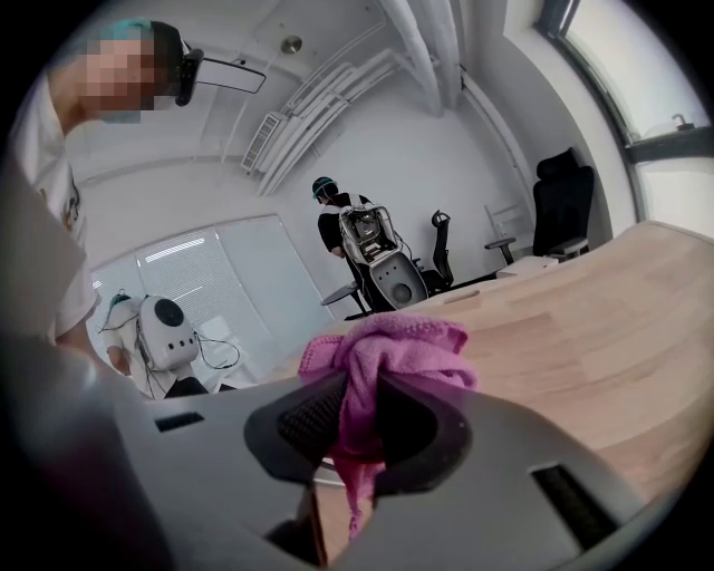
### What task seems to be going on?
Gripping a cloth, perhaps to wipe the table

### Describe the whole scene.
A gripper holds a pink cloth beside a light wooden table in a white room with pipes along the ceiling. Several people wearing headgear are around the room, two of them with bulky devices on their backs. Black office chairs stand near the table, and there is a window on the right.

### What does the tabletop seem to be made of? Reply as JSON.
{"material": "wood"}

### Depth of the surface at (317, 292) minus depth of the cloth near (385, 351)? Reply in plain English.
Close to 2.68 m.

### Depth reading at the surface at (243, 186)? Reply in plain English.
Roughly 2.14 m from the viewpoint.

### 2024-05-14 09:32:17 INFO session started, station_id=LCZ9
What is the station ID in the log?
The station ID is LCZ9.

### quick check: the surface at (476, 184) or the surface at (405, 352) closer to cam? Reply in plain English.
It's the surface at (405, 352).

